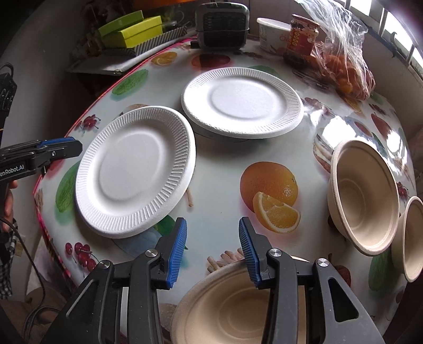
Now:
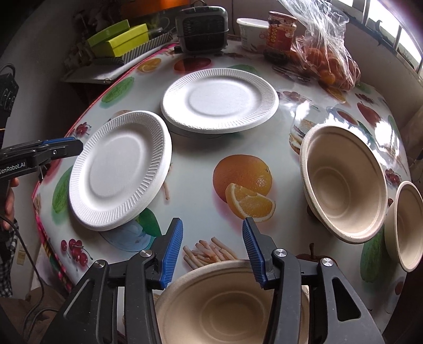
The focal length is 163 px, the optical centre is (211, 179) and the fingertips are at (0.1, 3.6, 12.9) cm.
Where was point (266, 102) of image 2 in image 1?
[291, 108]
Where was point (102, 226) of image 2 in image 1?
[116, 233]
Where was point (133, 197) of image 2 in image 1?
[153, 203]
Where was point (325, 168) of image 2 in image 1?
[346, 180]
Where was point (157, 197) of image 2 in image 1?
[180, 203]
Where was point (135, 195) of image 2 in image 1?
[155, 201]
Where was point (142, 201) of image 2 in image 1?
[164, 208]
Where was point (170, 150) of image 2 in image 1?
[194, 152]
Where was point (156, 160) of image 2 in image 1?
[180, 163]
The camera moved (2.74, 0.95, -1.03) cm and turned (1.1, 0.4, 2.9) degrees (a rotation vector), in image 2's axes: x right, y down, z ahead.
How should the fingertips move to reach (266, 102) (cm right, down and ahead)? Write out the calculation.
In image 1: (291, 108)
Lens distortion: too large to triangulate
Estimated depth ≈ 20.5 cm
Right of the camera ≈ 7.9 cm
Down from the camera ≈ -11.1 cm
From the fingertips = (right, down, depth) - fingertips = (7.9, -11.1, 20.5) - (0.1, 3.6, 12.9) = (7.8, -14.7, 7.6) cm
Between the fingers? no
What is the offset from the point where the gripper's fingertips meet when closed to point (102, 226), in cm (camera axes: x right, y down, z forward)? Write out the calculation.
In image 1: (116, 233)
Lens distortion: noticeable, but triangulation still works here
With the camera's turn undone = (116, 233) rotated by (-1.1, -0.4, -2.9) degrees = (117, 242)
Parallax in y = 242 - 226 = 16 px
Pixels from centre = 242 - 179 = 63 px
Depth = (focal length × move down - pixels from centre × move ahead) / parallax = (163 × 0.95 - 63 × (-1.03)) / 16 = (154.85 - (-64.89)) / 16 = 219.74 / 16 = 13.7 cm
Right of the camera ≈ -11.3 cm
Down from the camera ≈ 4.9 cm
From the fingertips = (right, down, depth) - fingertips = (-11.3, 4.9, 13.7) - (0.1, 3.6, 12.9) = (-11.4, 1.3, 0.8) cm
Between the fingers? no
